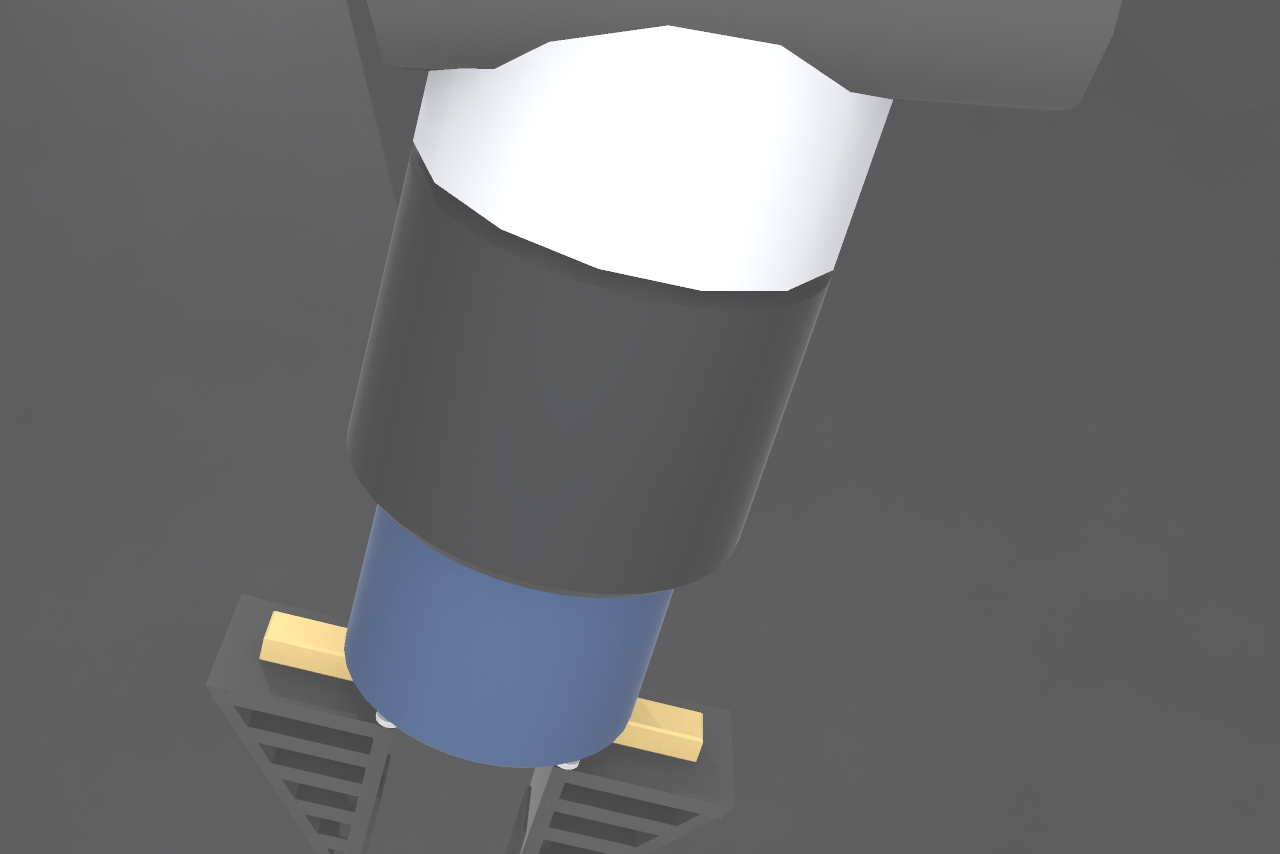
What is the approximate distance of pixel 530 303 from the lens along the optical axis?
28.4 cm

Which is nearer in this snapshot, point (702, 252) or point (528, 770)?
point (702, 252)

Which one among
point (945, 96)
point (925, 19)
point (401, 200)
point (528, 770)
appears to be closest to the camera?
point (925, 19)

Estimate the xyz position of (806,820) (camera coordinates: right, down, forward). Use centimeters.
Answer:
(5.7, 13.4, 62.4)

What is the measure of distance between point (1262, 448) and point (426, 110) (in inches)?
19.20

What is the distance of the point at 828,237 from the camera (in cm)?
29.6

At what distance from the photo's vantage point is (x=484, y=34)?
0.878 feet

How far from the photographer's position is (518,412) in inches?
11.50

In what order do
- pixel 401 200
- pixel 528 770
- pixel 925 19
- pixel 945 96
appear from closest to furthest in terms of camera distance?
1. pixel 925 19
2. pixel 945 96
3. pixel 401 200
4. pixel 528 770

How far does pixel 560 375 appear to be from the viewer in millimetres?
288

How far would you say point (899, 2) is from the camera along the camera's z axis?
253 mm

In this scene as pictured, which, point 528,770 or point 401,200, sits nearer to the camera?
point 401,200

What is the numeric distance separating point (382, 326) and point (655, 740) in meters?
0.104

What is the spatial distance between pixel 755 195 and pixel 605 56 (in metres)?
0.031

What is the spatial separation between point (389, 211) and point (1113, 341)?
0.294 m

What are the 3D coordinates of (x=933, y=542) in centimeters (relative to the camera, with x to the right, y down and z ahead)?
(10.8, 4.3, 67.7)

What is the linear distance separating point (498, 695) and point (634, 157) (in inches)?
4.20

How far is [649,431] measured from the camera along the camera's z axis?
0.294 m

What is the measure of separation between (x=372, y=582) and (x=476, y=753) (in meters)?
0.036

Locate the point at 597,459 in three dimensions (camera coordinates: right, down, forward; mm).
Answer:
(-7, 5, 295)

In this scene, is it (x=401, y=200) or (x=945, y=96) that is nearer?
(x=945, y=96)

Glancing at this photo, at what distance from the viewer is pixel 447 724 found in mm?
331

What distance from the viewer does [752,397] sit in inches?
11.88
